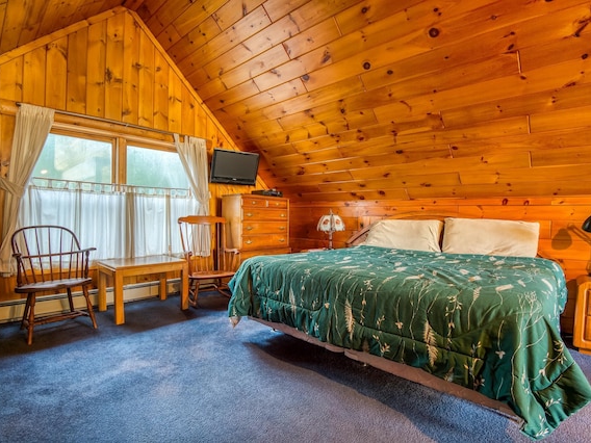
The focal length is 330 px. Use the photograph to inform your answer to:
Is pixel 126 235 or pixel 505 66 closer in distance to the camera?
pixel 505 66

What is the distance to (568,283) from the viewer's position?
2.67m

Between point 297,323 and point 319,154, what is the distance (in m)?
2.21

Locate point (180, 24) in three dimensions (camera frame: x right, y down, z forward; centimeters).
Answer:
(-114, -196, 329)

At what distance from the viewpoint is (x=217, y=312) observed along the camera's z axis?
3.14 meters

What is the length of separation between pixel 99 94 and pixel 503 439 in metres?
4.02

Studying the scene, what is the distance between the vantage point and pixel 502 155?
272 centimetres

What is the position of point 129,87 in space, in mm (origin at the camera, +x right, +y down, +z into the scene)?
(-1736, -1400, 3476)

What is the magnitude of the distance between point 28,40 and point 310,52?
2408 mm

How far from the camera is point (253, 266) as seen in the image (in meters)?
2.38

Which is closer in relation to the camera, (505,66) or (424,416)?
(424,416)

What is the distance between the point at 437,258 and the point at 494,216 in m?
0.95

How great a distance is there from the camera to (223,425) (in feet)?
4.79

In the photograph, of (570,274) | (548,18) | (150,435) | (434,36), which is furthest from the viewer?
(570,274)

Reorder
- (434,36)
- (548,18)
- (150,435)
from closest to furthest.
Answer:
(150,435) < (548,18) < (434,36)

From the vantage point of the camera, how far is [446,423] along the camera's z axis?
1.47m

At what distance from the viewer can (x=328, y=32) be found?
2.58 metres

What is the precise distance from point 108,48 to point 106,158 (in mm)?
1100

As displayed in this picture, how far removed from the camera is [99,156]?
336cm

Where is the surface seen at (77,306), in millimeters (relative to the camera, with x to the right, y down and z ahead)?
(-2092, 814, 3197)

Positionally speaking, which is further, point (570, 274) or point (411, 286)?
point (570, 274)

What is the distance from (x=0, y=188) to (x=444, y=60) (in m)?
3.65

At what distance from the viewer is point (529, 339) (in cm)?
124
